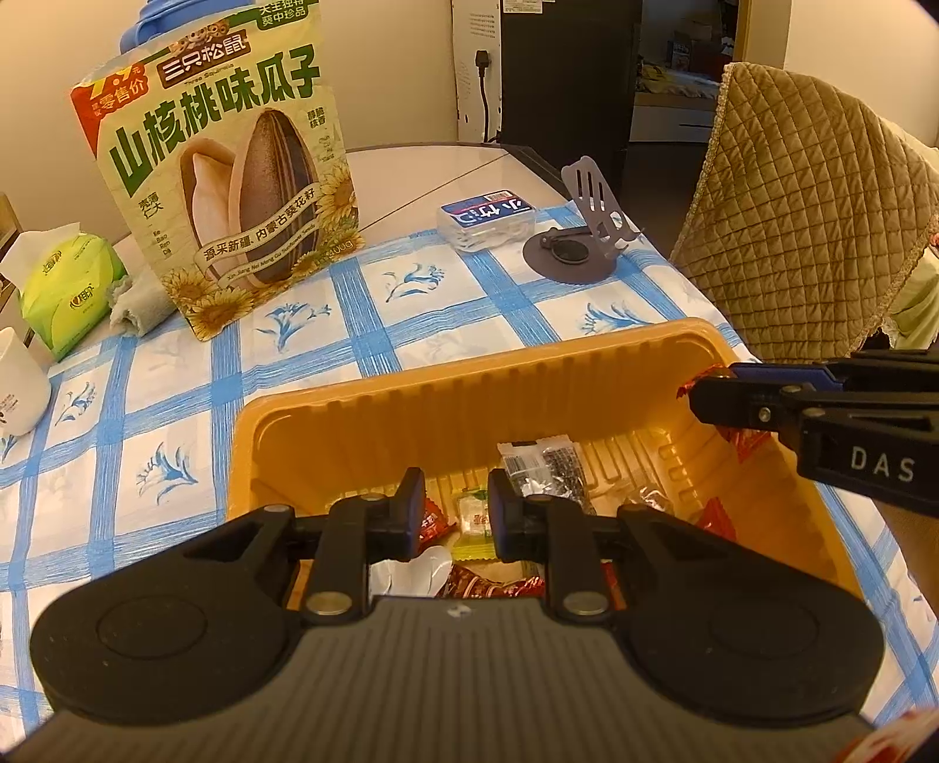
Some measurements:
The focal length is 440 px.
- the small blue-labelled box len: 95 mm.
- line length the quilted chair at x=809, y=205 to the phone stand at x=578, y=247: 455 mm.
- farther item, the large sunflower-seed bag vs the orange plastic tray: The large sunflower-seed bag.
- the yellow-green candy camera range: 219 mm.
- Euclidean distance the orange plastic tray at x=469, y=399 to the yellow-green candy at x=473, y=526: 67 mm.
